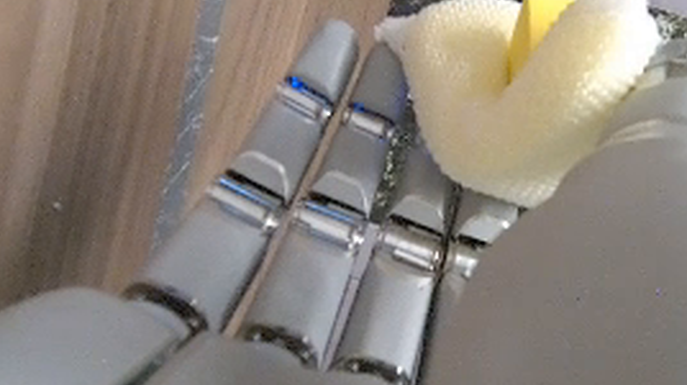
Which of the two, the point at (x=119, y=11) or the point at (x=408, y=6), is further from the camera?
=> the point at (x=408, y=6)
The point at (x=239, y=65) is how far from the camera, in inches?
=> 11.6 inches
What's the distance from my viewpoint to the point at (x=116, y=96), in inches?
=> 8.7 inches
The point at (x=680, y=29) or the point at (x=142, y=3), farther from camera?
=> the point at (x=680, y=29)
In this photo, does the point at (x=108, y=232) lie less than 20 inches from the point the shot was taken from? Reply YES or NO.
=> YES
